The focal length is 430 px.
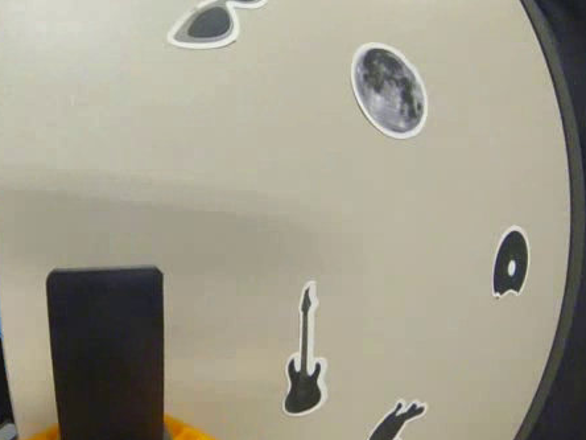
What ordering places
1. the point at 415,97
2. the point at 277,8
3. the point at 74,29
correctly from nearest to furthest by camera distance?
the point at 74,29 → the point at 277,8 → the point at 415,97

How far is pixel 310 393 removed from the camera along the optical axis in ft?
0.648

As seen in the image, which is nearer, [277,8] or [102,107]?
[102,107]

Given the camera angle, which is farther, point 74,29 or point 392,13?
point 392,13

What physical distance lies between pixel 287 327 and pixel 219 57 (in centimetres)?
13.6

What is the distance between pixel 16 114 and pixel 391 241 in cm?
18.1

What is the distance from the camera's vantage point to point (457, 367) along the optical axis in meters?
0.238

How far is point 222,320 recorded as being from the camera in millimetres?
174

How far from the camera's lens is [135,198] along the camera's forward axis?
0.512 ft

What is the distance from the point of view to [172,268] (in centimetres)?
16.3

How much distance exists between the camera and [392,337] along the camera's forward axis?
0.708 ft

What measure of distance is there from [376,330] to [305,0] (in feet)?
0.604

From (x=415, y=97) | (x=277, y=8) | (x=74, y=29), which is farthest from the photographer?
(x=415, y=97)

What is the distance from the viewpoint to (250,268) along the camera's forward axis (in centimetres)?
17.8

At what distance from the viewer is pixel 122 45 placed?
153mm

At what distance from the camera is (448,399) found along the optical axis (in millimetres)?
237

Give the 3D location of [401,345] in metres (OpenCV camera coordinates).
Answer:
(0.064, 0.073, 0.219)

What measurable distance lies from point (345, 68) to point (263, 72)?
43 mm

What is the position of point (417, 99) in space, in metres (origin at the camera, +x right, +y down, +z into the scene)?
(0.071, -0.068, 0.211)

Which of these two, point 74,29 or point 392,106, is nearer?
point 74,29

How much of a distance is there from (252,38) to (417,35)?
3.99 inches

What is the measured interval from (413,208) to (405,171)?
21 millimetres

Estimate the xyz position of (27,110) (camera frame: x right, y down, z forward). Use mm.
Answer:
(-99, -51, 136)
